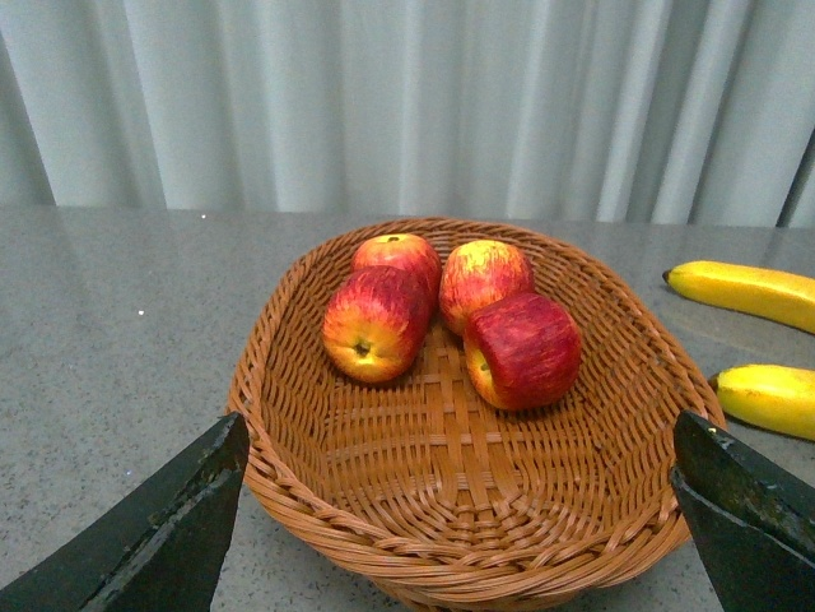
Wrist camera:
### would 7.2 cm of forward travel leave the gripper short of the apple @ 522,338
yes

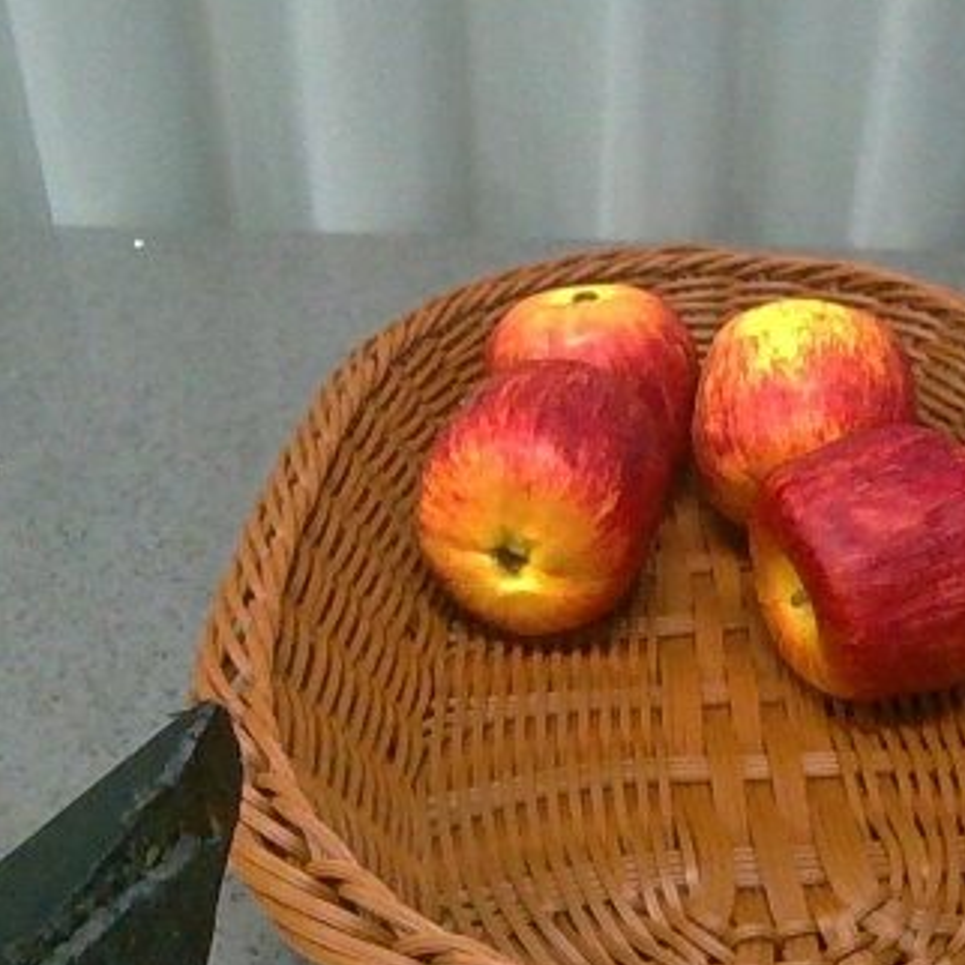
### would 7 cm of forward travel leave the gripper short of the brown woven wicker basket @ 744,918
yes

